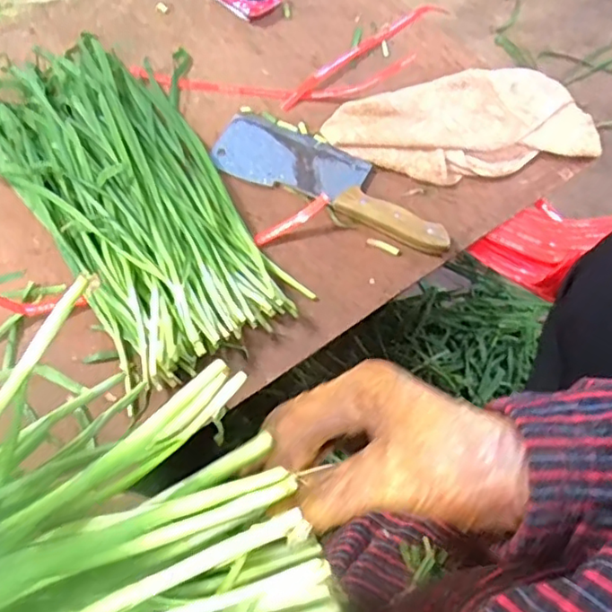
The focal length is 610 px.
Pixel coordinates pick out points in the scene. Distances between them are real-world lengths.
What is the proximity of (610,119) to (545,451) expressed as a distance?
1.174 meters

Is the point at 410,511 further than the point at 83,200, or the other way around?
the point at 83,200

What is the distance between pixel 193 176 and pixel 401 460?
450mm

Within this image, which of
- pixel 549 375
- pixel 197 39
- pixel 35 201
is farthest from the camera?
pixel 197 39

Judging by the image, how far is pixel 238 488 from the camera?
0.821 feet

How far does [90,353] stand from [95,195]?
152mm

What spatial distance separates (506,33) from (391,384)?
1.260m

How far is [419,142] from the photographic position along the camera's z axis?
0.655 metres

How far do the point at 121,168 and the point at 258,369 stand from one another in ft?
0.775

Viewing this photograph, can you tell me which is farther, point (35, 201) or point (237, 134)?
point (237, 134)

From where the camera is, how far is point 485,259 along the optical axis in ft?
2.118

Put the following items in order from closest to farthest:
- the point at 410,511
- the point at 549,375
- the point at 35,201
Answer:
the point at 410,511 → the point at 549,375 → the point at 35,201

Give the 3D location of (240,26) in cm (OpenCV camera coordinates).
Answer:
(-8.3, -35.6, 77.4)

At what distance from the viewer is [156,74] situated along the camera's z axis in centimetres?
72.6

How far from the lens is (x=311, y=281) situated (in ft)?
1.952

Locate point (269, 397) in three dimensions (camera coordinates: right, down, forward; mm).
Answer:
(-44, 110, 734)

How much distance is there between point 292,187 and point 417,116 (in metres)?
0.155

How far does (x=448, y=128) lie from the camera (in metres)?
0.657

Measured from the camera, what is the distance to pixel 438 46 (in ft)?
2.530

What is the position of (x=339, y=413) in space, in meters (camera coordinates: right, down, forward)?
(0.015, 0.049, 0.278)

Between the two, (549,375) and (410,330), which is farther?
(410,330)

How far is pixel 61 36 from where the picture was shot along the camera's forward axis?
76.2 centimetres

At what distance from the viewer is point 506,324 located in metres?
0.932
